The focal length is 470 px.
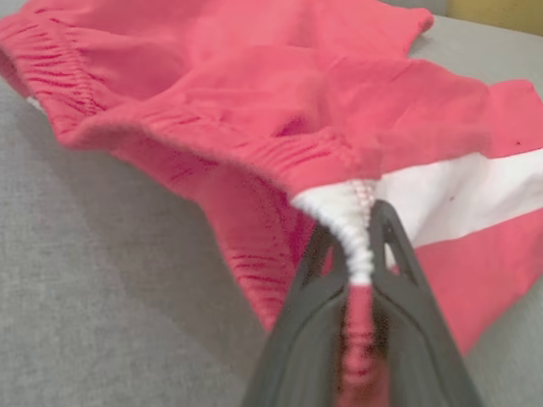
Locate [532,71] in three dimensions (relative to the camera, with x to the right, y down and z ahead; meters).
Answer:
(0.225, -0.114, 0.371)

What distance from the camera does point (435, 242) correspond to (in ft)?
0.61

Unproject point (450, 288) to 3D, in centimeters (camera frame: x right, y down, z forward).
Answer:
(7.1, 3.4, 18.1)

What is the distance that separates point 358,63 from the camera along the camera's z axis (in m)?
0.24

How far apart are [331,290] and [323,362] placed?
0.01 m

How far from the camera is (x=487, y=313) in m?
0.19

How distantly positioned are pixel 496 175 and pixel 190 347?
0.16m

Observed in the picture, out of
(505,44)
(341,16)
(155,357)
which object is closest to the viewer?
(155,357)

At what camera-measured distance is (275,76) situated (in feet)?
0.67

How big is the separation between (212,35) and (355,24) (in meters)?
0.11

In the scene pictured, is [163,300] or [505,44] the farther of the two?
[505,44]

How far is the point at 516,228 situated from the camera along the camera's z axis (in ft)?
0.70

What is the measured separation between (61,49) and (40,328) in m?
0.09

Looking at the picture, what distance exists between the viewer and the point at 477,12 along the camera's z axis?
61.2 cm

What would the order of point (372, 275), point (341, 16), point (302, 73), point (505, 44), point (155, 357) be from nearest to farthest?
point (372, 275) < point (155, 357) < point (302, 73) < point (341, 16) < point (505, 44)

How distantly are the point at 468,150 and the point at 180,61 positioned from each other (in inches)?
5.39

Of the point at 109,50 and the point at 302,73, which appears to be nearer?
the point at 109,50

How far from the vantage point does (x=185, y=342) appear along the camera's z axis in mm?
161

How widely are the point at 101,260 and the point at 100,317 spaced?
2.0 centimetres

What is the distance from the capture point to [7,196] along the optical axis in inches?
6.89

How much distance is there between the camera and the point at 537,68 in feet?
1.24

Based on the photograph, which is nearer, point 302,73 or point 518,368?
point 518,368

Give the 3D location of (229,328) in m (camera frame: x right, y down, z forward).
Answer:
(-0.013, 0.042, 0.167)
